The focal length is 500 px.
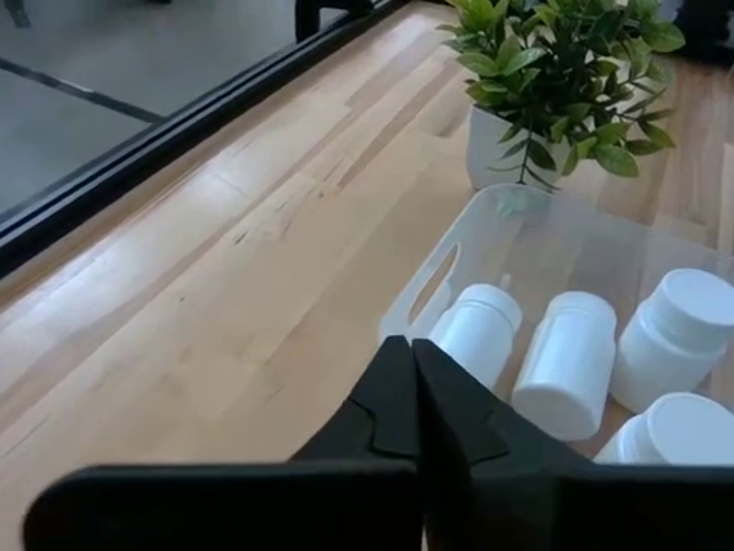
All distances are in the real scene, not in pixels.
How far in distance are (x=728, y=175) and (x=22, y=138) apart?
2456 mm

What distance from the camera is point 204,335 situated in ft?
0.956

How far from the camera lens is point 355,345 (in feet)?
0.947

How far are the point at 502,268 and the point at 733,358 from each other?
14.1cm

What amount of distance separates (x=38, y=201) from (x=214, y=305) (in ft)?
0.523

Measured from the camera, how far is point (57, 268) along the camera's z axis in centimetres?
32.8

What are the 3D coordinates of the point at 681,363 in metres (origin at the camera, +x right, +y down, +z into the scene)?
(0.148, 0.041, 0.230)

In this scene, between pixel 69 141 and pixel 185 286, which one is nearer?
pixel 185 286

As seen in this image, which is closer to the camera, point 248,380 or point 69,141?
point 248,380

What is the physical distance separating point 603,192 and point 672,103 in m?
0.198

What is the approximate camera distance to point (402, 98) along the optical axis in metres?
0.495

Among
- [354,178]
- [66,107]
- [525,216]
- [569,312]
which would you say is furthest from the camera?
[66,107]

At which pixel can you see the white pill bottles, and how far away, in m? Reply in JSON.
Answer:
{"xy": [565, 365], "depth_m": 0.229}

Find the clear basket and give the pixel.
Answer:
(482,242)

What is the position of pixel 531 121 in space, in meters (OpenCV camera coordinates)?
(0.105, -0.098, 0.315)

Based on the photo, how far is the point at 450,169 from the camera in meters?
0.413

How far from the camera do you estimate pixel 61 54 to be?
2.617 meters

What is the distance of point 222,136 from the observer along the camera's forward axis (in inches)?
17.38

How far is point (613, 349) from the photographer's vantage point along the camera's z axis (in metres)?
0.249
